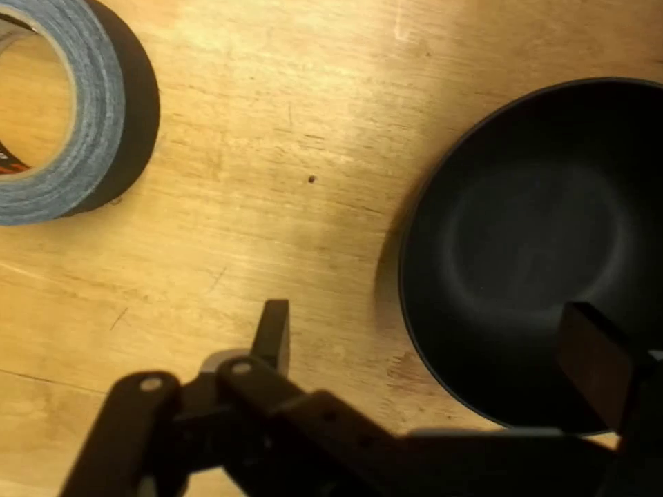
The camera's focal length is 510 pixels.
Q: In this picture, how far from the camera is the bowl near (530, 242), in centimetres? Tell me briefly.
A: The bowl near (530, 242) sits 29.6 cm from the camera.
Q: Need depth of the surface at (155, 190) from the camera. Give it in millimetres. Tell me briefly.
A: The depth of the surface at (155, 190) is 302 mm.
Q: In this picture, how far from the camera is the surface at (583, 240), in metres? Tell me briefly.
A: The depth of the surface at (583, 240) is 0.294 m.
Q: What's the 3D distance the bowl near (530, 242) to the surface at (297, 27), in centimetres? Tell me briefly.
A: The Euclidean distance from the bowl near (530, 242) to the surface at (297, 27) measures 18.0 cm.
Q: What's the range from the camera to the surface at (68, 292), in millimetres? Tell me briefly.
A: Relative to the camera, the surface at (68, 292) sits at a depth of 317 mm.
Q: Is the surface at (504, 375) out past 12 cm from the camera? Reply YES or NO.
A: YES
